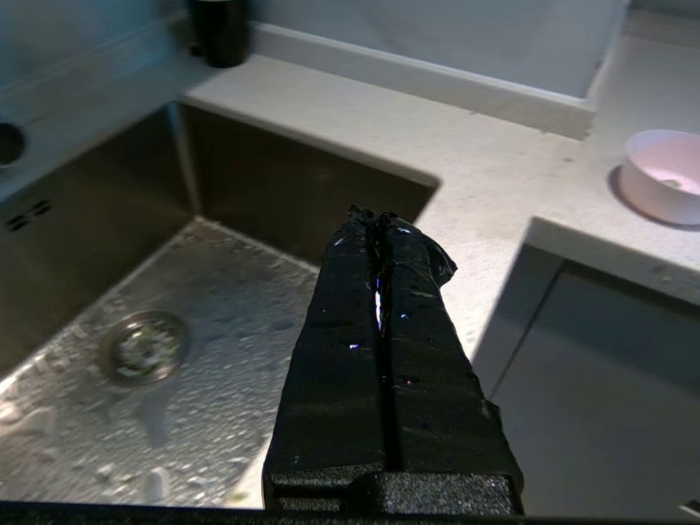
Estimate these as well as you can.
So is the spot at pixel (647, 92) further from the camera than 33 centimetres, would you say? yes
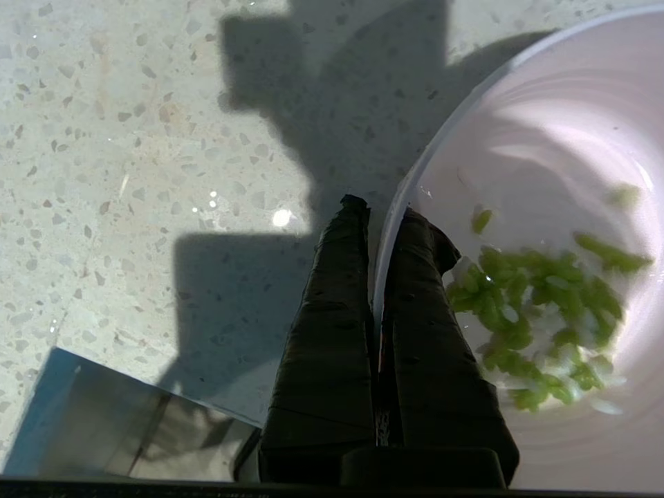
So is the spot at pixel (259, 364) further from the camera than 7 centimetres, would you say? yes
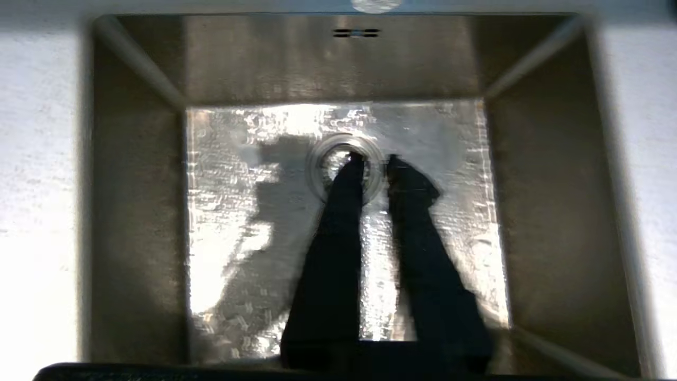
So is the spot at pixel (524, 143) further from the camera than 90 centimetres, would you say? no
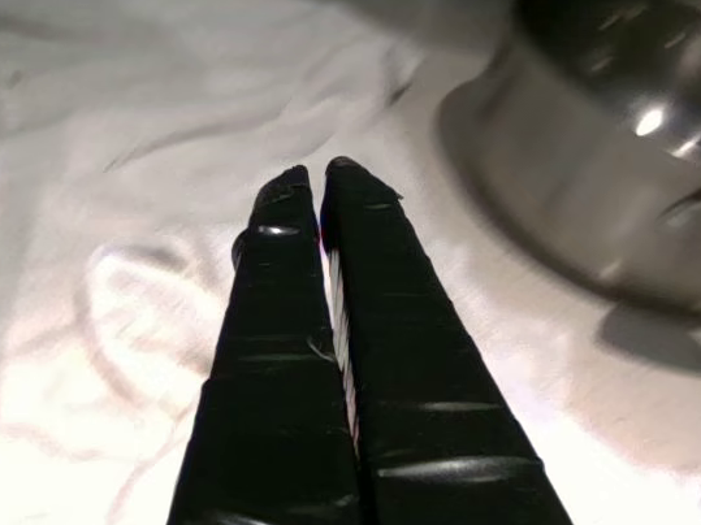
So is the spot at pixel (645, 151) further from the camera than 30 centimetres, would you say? yes
